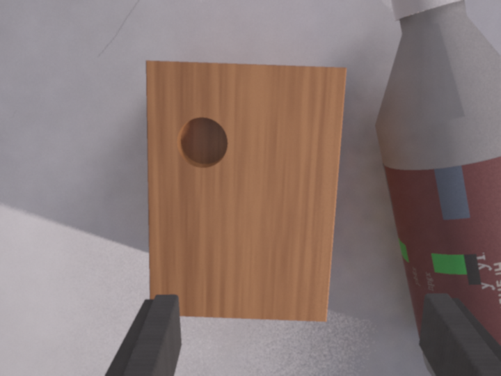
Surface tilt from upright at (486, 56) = 50°
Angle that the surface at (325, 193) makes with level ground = 0°
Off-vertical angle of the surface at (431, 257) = 37°
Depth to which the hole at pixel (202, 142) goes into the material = 9 mm
